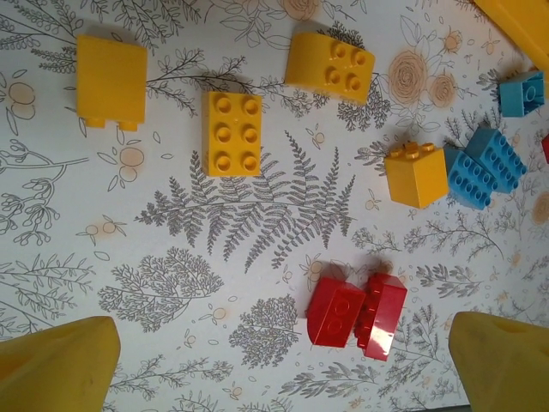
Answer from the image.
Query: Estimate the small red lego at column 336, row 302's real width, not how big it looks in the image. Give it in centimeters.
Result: That'd be about 3.8 centimeters.
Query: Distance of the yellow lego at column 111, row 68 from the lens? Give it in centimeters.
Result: 16.5 centimeters, roughly.
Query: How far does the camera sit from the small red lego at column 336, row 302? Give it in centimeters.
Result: That's 25.4 centimeters.
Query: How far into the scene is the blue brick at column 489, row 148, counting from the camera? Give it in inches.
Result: Approximately 11.5 inches.
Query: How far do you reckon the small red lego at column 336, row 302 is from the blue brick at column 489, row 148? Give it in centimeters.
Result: I get 19.3 centimeters.
